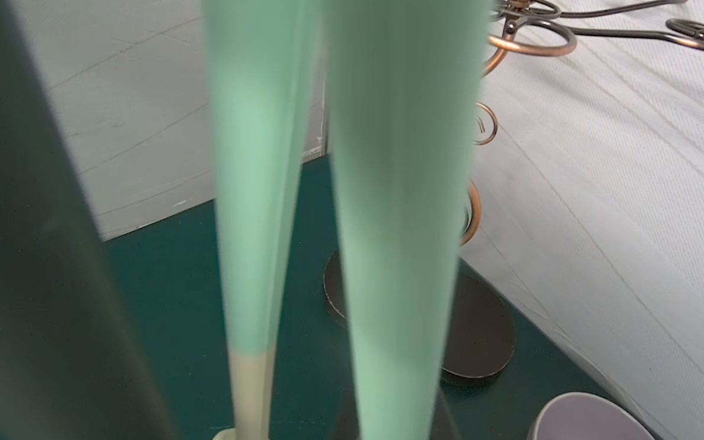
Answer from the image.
What depth would a depth sensor at the camera report for the spot at pixel (585, 228)? Tell me briefly.
39.0cm, roughly.
What depth would a depth sensor at the camera report for the spot at pixel (699, 103)? Tell me briefly.
27.9cm, roughly.
What depth would a depth sensor at the camera report for the spot at pixel (680, 409)? Tell me briefly.
38.9cm, roughly.
What depth would a depth sensor at the camera report for the spot at pixel (310, 427)? Tell me briefly.
38.3cm, roughly.
What depth would a depth sensor at the camera report for the spot at pixel (529, 235)? Tell me briefly.
44.3cm, roughly.
